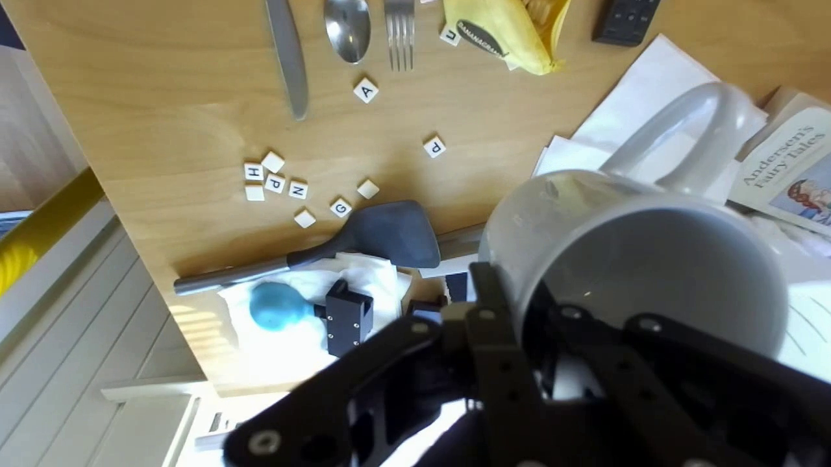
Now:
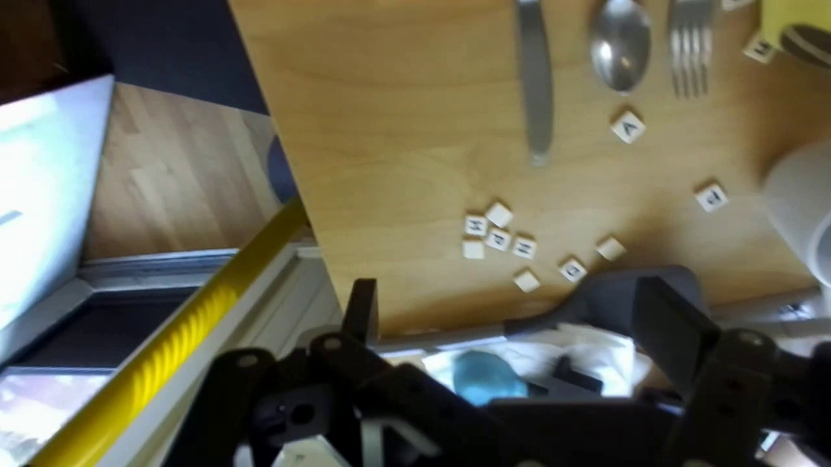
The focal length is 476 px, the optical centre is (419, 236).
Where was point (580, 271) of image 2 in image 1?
[346, 208]
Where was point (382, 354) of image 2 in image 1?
[182, 292]
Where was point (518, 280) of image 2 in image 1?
[297, 218]
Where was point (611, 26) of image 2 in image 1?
[337, 10]
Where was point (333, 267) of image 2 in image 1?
[124, 215]
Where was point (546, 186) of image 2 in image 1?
[309, 138]
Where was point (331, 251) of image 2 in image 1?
[119, 200]
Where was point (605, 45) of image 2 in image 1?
[334, 25]
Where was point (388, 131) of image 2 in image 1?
[161, 86]
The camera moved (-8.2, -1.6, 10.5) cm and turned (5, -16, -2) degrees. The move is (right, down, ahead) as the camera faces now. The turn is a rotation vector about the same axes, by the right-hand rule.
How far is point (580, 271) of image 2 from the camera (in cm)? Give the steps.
Same point in image 1: (346, 208)
Lens distortion: small
Corrected for the turn = (346, 208) rotated by (-5, 16, 2) degrees = (480, 250)
Shift in x = 480 - 580 = -100 px
Pixels from centre = 480 - 419 = 61 px
Depth = (focal length * move right - pixels from centre * move ahead) / shift = (476 * (-8.2) - 61 * 10.5) / (-100) = (-3903.2 - 640.5) / (-100) = -4543.7 / (-100) = 45.4 cm
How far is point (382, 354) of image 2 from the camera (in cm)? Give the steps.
Same point in image 1: (182, 292)
Lens distortion: small
Corrected for the turn = (182, 292) rotated by (-5, 16, 2) degrees = (327, 322)
Shift in x = 327 - 382 = -55 px
Pixels from centre = 327 - 419 = -92 px
Depth = (focal length * move right - pixels from centre * move ahead) / shift = (476 * (-8.2) - (-92) * 10.5) / (-55) = (-3903.2 - (-966)) / (-55) = -2937.2 / (-55) = 53.4 cm
